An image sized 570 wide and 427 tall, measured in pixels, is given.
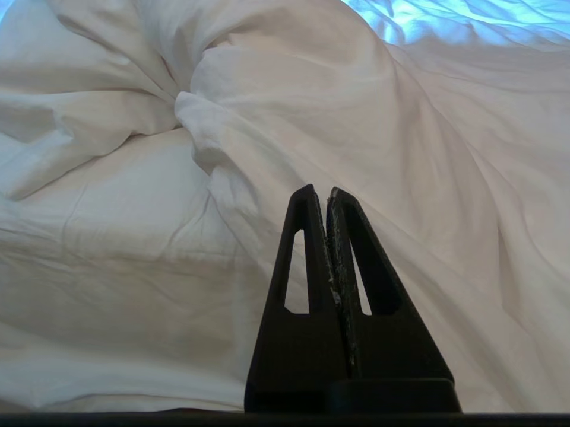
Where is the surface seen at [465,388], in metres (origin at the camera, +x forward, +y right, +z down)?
(0.210, 0.101, 0.099)

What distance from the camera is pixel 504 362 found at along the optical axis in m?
0.215

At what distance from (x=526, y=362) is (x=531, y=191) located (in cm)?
13.1

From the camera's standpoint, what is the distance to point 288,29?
25.0 cm

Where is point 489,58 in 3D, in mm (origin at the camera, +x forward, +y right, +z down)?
(451, 246, -187)

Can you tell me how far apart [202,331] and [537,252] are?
31.2 centimetres

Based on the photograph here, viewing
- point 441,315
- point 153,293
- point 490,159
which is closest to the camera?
point 441,315

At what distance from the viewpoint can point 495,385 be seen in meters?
0.213

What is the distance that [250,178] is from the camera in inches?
8.86

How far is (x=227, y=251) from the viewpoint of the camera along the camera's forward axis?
0.334m

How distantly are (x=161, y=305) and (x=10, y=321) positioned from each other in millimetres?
212

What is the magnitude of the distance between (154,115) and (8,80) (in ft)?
0.448

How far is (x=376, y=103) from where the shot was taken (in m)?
0.231

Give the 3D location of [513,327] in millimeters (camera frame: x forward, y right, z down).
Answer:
(220, 135, 67)

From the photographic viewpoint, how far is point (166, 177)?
37.2cm

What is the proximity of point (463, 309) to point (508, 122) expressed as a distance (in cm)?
20.2

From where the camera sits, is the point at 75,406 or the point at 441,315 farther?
the point at 75,406

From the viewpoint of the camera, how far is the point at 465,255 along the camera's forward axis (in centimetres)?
22.7

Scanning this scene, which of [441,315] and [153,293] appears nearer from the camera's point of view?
[441,315]

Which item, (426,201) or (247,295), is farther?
(247,295)

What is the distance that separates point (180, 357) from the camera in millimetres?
435

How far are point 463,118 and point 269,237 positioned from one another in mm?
221

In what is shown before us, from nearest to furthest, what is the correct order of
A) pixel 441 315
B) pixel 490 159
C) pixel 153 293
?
pixel 441 315 < pixel 490 159 < pixel 153 293
